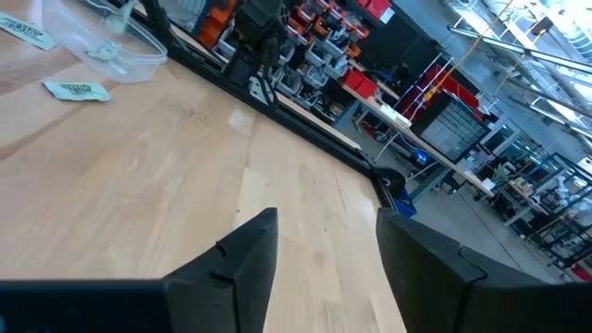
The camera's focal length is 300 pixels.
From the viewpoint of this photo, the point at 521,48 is 418.1cm away.
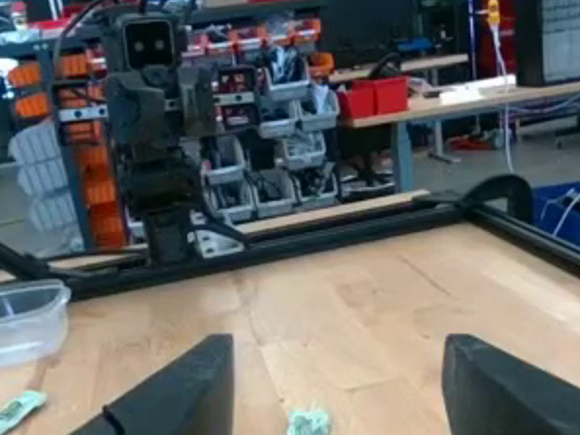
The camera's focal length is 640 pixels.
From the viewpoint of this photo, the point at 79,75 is 246.6cm away.
